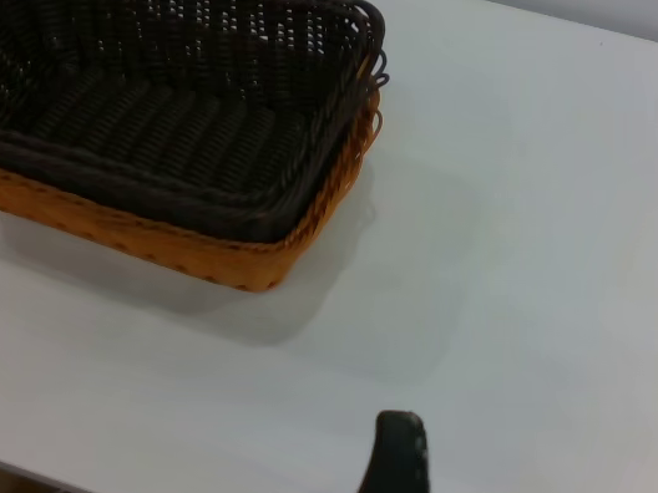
(1) I'd like the distance from the camera to point <627, 316>. Round it. Tell me briefly.
Solution: The depth is 55 cm.
(2) Depth estimate for the nested baskets at <173, 138>, please. Round it. Tell me briefly.
Solution: 61 cm, roughly.
(3) What distance is point <111, 381> from the camera at? Round it. Tell me briefly.
Solution: Estimated at 50 cm.
(4) So how far away from us is point <200, 428> in this picture? Round it. Tell me briefly.
Solution: Estimated at 48 cm.
(5) What distance is point <59, 318> from the camera at? Round it. Tell me briefly.
Solution: Depth: 52 cm.
(6) Report the depth value at point <60, 10>. Round it. Tell me briefly.
Solution: Maybe 64 cm.
